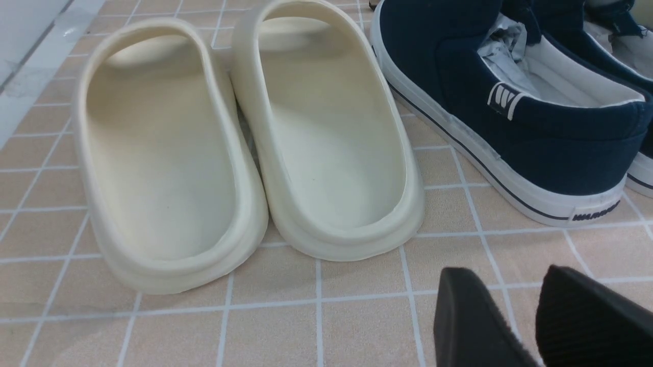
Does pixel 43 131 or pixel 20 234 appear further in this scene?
pixel 43 131

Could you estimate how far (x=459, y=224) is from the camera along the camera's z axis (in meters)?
0.272

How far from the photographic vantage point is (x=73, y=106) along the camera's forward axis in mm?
280

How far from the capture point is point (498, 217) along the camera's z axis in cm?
27.5

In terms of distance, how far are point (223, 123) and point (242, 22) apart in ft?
0.278

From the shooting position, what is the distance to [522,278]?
0.806ft

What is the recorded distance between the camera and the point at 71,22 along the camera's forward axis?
47.7cm

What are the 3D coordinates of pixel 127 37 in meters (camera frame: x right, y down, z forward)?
(-0.123, -0.093, 0.282)

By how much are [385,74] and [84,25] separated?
1.044ft

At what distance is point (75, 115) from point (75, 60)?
0.590ft

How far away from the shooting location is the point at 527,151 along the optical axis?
25.6cm

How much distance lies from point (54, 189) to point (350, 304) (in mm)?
210

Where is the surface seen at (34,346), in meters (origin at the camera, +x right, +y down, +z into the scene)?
(-0.144, 0.078, 0.227)

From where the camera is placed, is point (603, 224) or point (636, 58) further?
point (636, 58)

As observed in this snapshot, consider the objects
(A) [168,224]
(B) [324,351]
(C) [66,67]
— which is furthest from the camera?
(C) [66,67]

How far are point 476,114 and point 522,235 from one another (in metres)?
0.078

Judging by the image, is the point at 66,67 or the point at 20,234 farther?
the point at 66,67

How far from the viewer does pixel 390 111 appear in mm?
288

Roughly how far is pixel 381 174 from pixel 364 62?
0.081 meters

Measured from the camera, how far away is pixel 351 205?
0.262m

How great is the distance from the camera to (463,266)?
25.1 centimetres

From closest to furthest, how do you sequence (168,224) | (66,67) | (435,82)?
(168,224) → (435,82) → (66,67)

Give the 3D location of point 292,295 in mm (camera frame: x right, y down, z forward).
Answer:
(-19, 56, 241)
